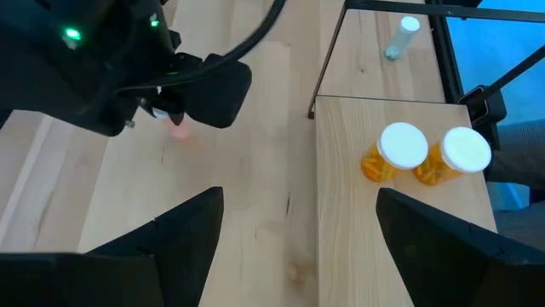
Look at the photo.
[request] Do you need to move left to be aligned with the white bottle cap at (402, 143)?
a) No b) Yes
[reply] a
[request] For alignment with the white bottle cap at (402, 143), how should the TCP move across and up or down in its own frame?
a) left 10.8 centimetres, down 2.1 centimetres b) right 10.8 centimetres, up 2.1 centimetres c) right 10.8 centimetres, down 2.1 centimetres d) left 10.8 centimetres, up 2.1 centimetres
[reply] c
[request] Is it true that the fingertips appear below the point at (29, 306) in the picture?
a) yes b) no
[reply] b
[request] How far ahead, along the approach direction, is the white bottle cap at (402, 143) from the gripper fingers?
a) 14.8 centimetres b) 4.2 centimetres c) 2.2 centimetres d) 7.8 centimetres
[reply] a
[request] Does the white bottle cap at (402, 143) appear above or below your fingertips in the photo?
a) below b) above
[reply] b
